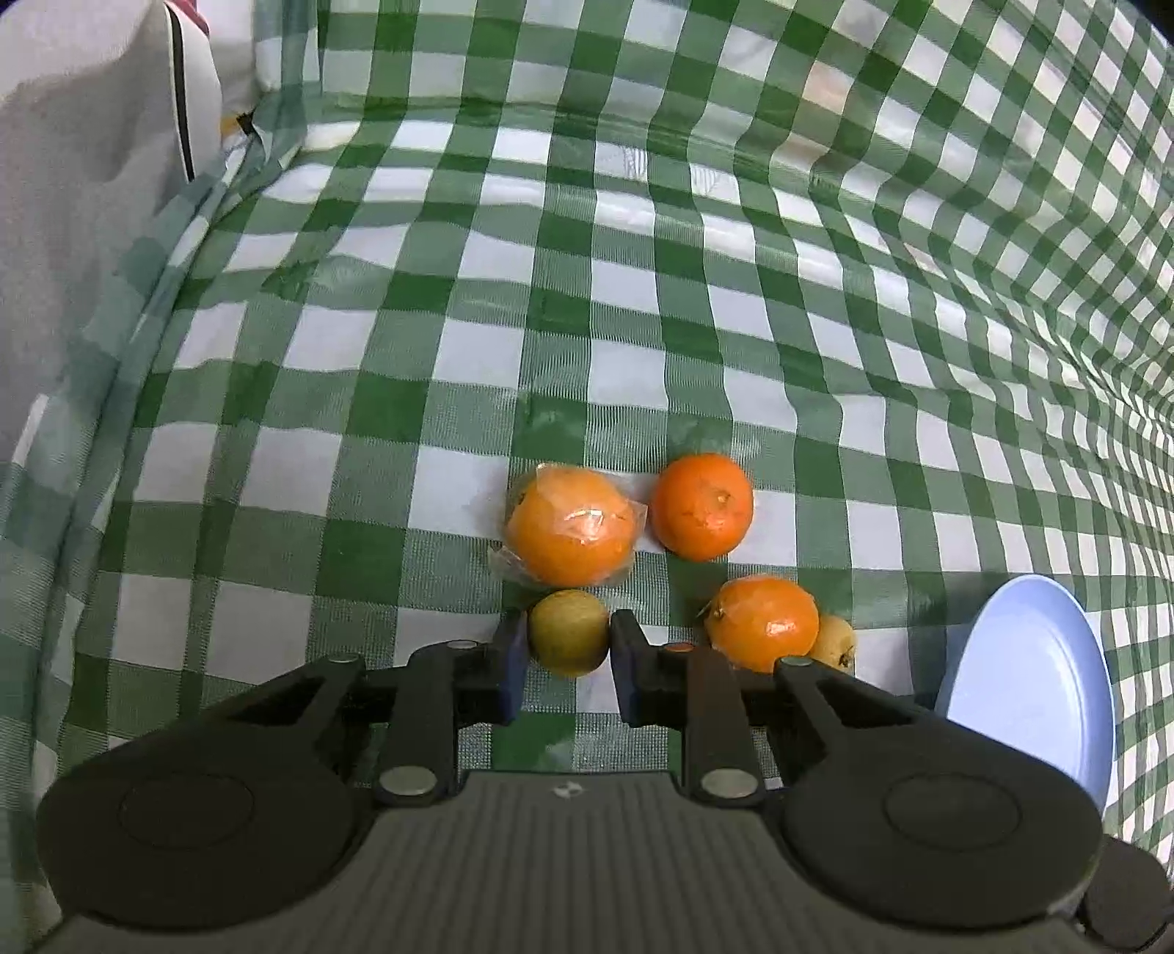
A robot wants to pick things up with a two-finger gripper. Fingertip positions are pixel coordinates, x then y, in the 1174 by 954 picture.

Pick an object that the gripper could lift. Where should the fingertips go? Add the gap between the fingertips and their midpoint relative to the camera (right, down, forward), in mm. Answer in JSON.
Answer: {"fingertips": [[641, 457], [740, 575]], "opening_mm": 60, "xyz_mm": [45, 10, 204]}

